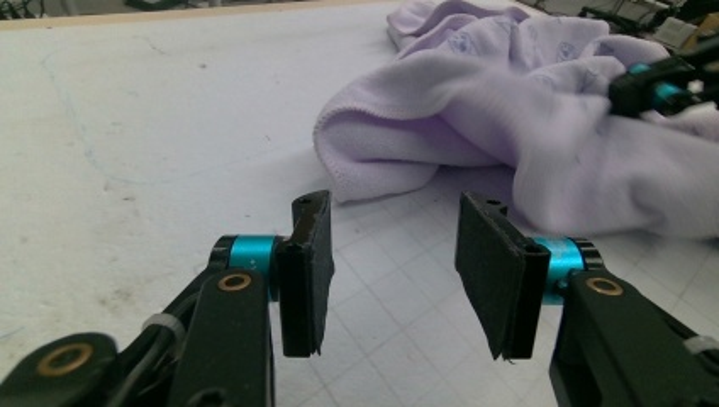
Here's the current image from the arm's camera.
Query: Along the viewing direction, how far away is the shirt at (475,128)?
Result: Approx. 19.9 centimetres
Query: Do you think the spot at pixel (621,100) or the spot at pixel (168,278) is closer to the camera?
Result: The spot at pixel (168,278)
Query: Find the depth of the spot at pixel (72,111).
Result: Approx. 21.6 centimetres
Query: Camera-to-spot at pixel (124,253) range?
Result: Approx. 15.6 centimetres
Query: Find the depth of the spot at pixel (424,379).
Result: Approx. 14.1 centimetres
